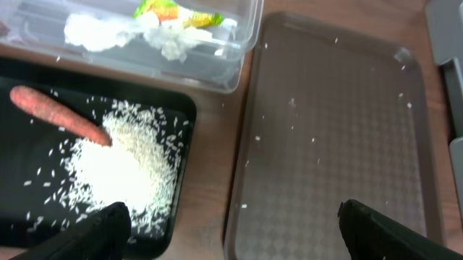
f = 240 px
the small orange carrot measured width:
2.4 cm
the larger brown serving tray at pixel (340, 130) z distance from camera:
35.7 cm
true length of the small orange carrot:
12.5 cm
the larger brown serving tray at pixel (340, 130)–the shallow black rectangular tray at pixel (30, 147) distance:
41.1 cm
